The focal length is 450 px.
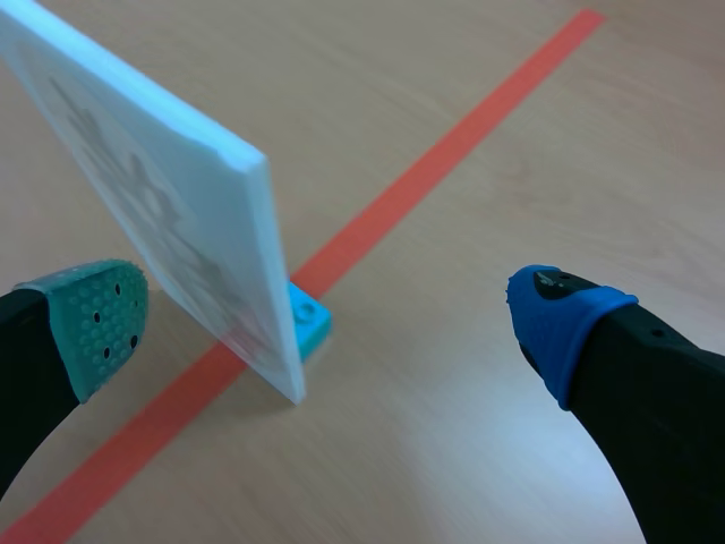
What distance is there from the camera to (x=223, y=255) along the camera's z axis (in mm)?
115

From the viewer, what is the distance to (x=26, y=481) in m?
0.181

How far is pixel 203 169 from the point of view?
85mm

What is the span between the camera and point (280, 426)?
7.67 inches

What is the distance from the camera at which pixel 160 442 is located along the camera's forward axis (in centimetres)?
19.0

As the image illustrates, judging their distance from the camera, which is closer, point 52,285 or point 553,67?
point 52,285

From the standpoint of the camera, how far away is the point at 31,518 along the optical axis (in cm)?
17.4

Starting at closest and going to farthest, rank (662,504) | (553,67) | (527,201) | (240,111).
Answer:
1. (662,504)
2. (527,201)
3. (240,111)
4. (553,67)

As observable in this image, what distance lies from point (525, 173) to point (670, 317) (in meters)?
0.112

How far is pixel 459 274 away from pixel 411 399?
71mm

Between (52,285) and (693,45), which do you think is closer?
(52,285)

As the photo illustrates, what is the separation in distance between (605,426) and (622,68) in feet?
1.091

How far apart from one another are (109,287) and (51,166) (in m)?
0.228

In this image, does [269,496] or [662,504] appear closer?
[662,504]

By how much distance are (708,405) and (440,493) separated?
0.144 m

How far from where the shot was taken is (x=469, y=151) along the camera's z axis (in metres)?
0.279

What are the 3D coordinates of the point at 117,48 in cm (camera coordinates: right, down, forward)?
(-18.7, -16.4, 32.4)

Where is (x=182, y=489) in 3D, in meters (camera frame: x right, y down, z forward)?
(-0.077, 0.091, 0.181)

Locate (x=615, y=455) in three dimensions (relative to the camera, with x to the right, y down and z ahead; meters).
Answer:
(0.046, 0.035, 0.082)

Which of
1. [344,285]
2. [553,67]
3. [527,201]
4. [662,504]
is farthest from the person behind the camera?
[553,67]

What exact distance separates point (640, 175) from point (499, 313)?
0.459 feet

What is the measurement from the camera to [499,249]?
0.243 metres

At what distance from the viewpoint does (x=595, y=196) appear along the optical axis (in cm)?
26.4
